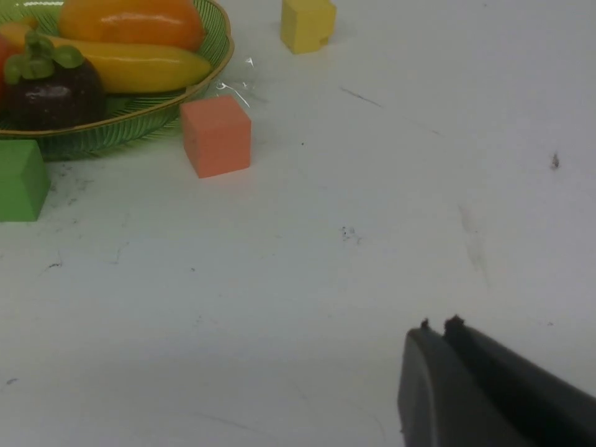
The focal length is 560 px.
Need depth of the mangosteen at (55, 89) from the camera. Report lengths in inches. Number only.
13.6
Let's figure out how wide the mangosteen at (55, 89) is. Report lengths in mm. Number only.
56
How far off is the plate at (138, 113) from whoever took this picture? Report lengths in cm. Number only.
34.5
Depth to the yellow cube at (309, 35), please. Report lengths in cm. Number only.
47.3
